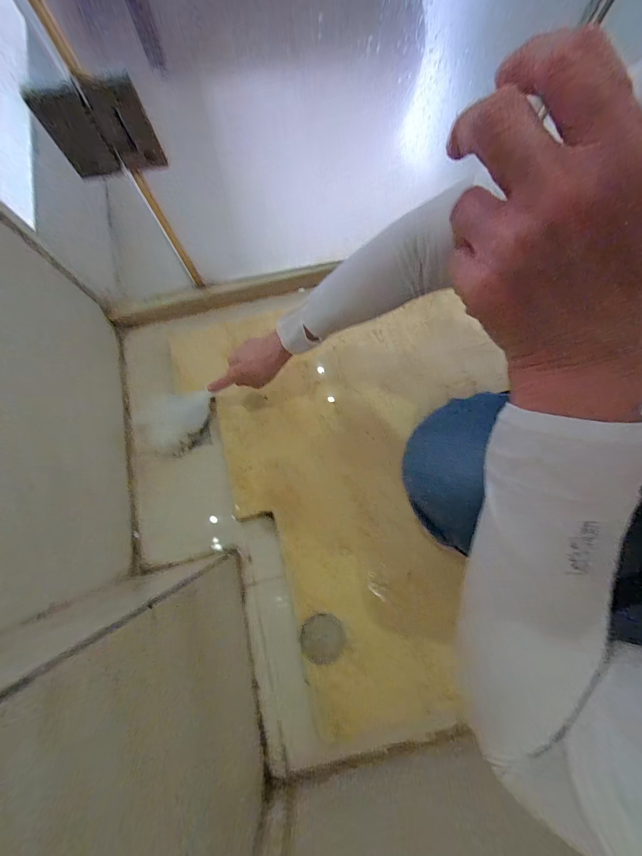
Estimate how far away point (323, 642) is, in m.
0.498
